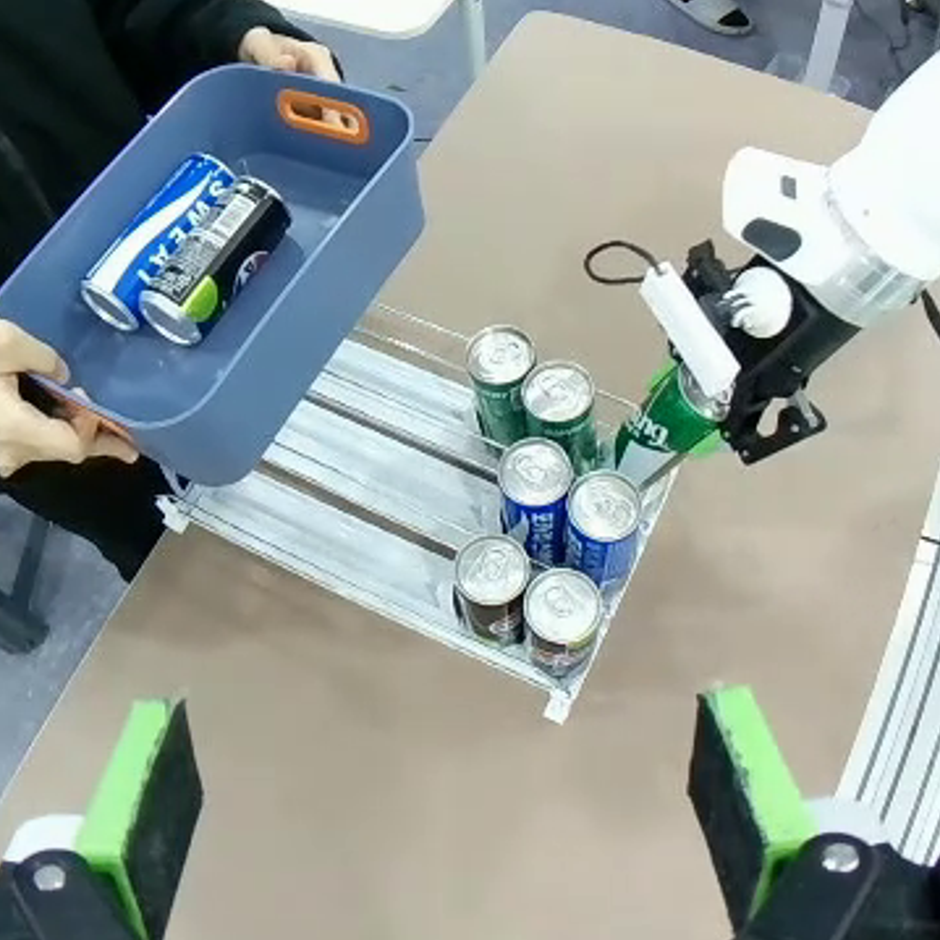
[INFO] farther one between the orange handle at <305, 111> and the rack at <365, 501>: rack
